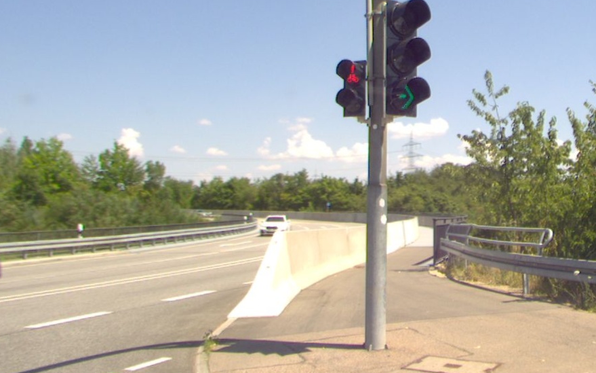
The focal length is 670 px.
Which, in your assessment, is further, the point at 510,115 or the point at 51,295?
the point at 510,115

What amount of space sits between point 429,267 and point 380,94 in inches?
459

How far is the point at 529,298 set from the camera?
397 inches

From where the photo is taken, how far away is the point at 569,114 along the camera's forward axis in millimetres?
16002

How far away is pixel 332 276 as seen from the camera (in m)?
15.8

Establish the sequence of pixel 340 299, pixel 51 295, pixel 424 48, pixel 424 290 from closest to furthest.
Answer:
pixel 424 48 → pixel 340 299 → pixel 424 290 → pixel 51 295

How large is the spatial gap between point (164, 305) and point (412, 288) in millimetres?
4326

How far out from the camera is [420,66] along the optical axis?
674 cm

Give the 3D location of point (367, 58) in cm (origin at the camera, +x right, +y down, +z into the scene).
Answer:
(73, -128, 693)

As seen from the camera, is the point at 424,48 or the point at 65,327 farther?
the point at 65,327

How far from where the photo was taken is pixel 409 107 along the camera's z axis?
6685 mm

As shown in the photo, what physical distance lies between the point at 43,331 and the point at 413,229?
25.8 meters

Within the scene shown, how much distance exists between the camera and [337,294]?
11778 mm

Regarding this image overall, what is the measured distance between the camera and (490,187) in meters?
16.4

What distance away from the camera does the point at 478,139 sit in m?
16.7

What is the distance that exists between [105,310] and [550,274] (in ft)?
23.3

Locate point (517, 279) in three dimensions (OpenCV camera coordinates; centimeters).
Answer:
(441, 181, 1288)

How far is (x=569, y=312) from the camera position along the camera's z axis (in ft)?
27.9

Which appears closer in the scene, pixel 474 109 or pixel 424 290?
pixel 424 290

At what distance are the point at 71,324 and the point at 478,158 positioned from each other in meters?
10.8

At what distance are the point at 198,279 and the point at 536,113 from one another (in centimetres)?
937

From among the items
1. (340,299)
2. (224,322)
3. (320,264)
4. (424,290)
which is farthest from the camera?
(320,264)

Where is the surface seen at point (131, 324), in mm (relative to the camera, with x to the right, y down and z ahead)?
(-2167, 1787, 9634)
